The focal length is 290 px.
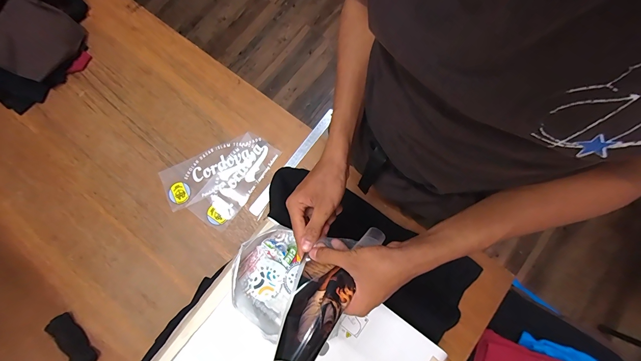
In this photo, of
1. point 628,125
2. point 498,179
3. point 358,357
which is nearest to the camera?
point 628,125

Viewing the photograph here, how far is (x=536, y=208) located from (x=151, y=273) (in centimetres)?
75.1

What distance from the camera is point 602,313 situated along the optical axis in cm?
139.1

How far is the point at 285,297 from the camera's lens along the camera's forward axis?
1.617ft

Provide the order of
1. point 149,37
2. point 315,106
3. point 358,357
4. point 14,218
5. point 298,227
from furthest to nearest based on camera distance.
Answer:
point 315,106 → point 149,37 → point 14,218 → point 358,357 → point 298,227

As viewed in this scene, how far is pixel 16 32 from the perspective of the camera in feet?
2.26

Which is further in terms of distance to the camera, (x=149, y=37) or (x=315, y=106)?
(x=315, y=106)

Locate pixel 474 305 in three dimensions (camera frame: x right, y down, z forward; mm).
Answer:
(347, 281, 648)

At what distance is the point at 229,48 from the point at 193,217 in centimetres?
131.1

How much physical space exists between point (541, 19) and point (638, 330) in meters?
2.10

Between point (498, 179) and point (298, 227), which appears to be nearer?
point (498, 179)

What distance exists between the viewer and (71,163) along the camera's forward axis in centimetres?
71.9

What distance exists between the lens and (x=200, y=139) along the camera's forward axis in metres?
0.74

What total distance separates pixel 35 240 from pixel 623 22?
102.9cm

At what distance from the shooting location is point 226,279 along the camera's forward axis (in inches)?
20.40

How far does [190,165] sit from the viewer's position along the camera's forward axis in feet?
2.38

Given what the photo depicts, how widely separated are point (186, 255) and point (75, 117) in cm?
46.7

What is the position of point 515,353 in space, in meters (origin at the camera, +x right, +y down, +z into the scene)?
(0.546, 0.483, 0.803)

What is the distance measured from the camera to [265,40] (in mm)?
1707

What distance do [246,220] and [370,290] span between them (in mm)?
433

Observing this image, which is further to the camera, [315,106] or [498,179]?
[315,106]

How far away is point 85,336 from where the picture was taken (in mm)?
645

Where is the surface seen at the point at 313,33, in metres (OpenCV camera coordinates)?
(-0.041, -0.871, 1.710)
